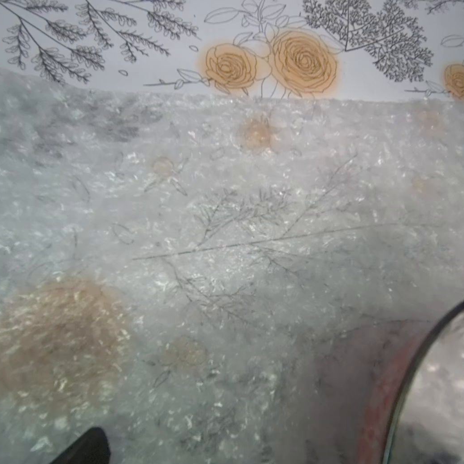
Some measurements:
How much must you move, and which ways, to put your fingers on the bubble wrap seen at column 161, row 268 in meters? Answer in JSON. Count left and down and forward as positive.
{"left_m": 0.037, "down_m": -0.032, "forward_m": 0.048}

